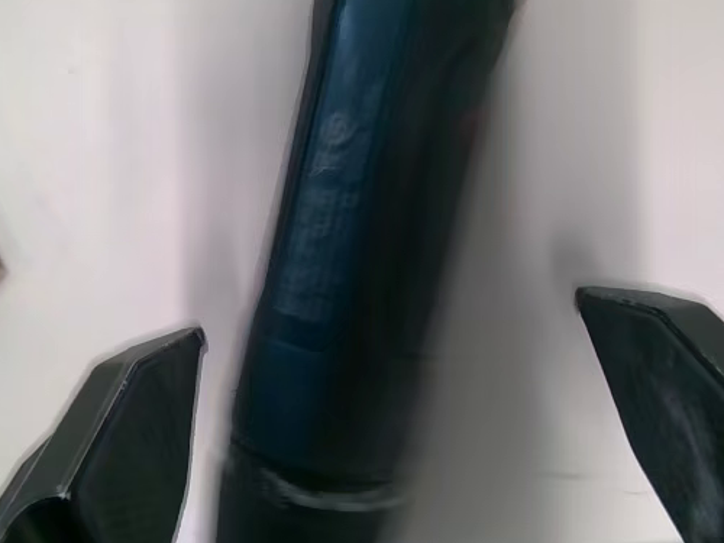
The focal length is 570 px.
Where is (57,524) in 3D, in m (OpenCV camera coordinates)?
(-0.033, 0.028, 0.060)

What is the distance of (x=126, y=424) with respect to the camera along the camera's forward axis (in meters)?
0.07

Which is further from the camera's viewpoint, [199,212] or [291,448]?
[199,212]

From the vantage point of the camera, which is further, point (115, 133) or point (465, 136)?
point (115, 133)

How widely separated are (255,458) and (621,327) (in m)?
0.06

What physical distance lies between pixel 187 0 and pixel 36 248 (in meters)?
0.07

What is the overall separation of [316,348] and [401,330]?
0.045ft

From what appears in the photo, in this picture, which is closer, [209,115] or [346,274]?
[346,274]

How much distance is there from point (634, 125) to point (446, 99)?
0.05m

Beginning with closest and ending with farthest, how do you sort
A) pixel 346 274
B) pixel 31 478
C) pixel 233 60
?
1. pixel 31 478
2. pixel 346 274
3. pixel 233 60

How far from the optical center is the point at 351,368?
0.09m

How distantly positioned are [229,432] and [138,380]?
0.03 metres

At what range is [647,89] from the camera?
0.355 feet

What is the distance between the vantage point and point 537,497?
0.11m

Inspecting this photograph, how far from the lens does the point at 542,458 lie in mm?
108

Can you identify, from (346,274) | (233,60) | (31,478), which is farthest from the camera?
(233,60)

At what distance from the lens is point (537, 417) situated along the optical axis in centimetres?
10.8

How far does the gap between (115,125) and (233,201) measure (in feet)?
0.13

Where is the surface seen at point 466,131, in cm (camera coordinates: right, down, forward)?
(1.6, -2.1, 8.6)

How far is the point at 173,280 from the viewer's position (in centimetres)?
13.3

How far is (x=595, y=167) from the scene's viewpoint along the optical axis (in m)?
0.11

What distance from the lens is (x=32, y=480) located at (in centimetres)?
6.1

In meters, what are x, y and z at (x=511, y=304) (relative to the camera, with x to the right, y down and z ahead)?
(0.029, 0.007, 0.112)
